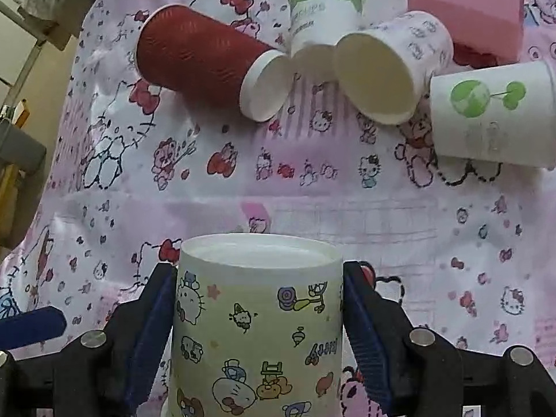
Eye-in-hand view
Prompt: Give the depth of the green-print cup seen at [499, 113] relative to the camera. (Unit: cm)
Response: 16.1cm, roughly.

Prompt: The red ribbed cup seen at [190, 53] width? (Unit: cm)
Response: It's about 6.7cm across.

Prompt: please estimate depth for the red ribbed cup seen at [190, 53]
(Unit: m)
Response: Looks like 0.269m.

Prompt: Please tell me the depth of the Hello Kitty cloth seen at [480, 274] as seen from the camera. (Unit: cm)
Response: Around 17.8cm.

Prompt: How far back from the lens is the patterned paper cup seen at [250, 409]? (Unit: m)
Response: About 0.086m from the camera.

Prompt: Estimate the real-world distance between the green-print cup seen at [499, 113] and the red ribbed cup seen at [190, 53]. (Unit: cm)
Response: Best guess: 22.7cm.

